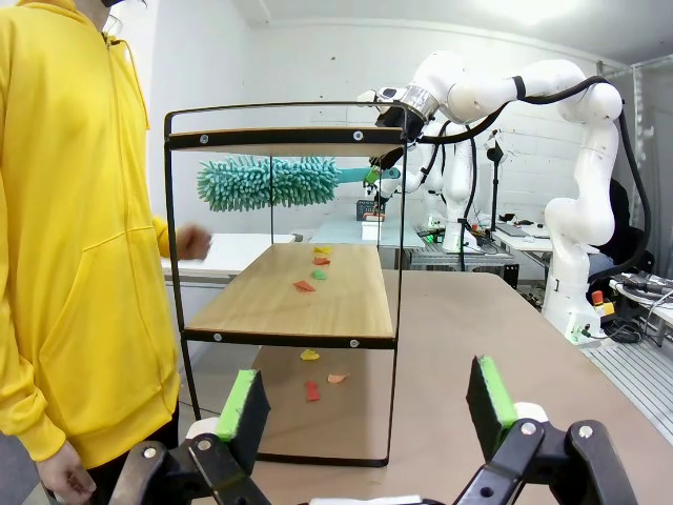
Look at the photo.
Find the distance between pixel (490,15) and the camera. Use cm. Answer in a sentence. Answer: The camera sees pixel (490,15) at a depth of 273.0 cm.
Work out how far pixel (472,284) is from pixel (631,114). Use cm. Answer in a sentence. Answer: From pixel (472,284) to pixel (631,114) it is 346.0 cm.
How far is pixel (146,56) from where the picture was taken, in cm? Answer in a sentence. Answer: Seen from the camera, pixel (146,56) lies at a depth of 151.0 cm.
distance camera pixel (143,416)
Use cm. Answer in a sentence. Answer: The camera is separated from pixel (143,416) by 47.5 cm.
